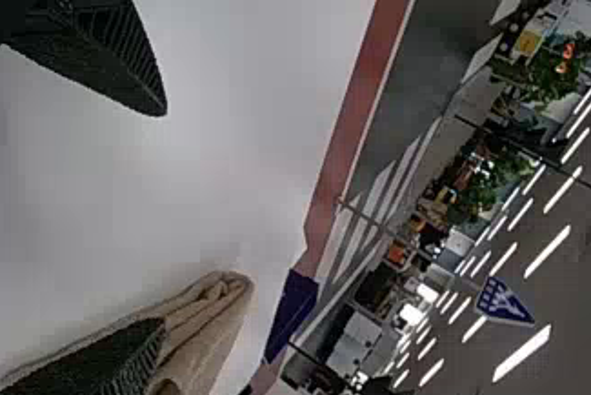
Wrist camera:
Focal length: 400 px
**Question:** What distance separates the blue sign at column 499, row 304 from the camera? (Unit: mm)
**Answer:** about 3279 millimetres

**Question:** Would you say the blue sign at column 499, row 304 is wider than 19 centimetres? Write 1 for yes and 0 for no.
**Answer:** 1

